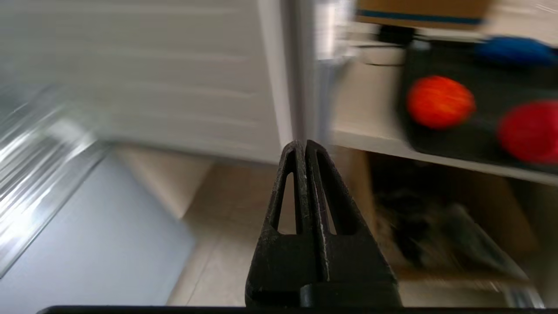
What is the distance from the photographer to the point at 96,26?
37.3 centimetres

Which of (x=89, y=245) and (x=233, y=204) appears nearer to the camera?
(x=89, y=245)

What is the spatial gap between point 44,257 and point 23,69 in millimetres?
389

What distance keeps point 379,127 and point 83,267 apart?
2.514ft

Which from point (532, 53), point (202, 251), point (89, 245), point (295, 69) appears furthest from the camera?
point (202, 251)

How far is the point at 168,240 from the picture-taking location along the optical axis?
100.3 cm

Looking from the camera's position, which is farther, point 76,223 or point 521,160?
point 76,223

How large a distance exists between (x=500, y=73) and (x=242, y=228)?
1099 mm

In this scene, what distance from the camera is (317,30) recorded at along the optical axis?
0.308 metres

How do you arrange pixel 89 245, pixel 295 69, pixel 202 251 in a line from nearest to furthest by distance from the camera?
1. pixel 295 69
2. pixel 89 245
3. pixel 202 251

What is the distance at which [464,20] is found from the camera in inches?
22.28

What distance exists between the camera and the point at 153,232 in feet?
3.017

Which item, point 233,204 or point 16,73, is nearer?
point 16,73

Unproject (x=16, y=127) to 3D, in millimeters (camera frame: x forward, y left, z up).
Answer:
(523, 482, 49)

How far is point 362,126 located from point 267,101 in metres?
0.202

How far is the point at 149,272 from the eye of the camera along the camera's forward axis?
937 mm

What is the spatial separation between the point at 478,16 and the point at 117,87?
676mm

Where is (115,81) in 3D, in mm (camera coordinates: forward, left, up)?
(454, 261, 116)

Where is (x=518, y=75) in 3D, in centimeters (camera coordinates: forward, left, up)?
(49.7, -41.7, 13.7)

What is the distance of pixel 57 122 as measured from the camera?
0.588 metres

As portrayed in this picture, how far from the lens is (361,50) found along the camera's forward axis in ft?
2.072

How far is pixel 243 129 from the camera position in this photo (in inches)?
18.24

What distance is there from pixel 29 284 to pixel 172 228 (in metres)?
0.440
